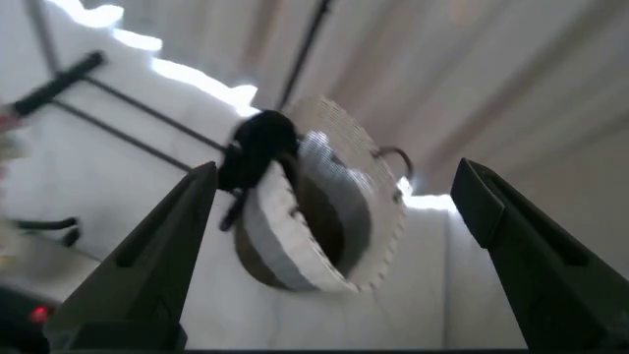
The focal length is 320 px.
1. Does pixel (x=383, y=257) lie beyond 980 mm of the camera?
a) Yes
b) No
b) No
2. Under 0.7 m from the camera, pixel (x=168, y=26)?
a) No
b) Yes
a) No
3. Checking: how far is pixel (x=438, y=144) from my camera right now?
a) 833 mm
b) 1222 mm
b) 1222 mm
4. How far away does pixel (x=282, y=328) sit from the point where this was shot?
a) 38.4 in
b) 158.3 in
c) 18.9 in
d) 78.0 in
a) 38.4 in
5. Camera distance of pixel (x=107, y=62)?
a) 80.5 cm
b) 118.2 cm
b) 118.2 cm
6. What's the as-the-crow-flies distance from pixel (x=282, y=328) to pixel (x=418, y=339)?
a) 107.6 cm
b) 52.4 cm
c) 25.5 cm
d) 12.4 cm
b) 52.4 cm
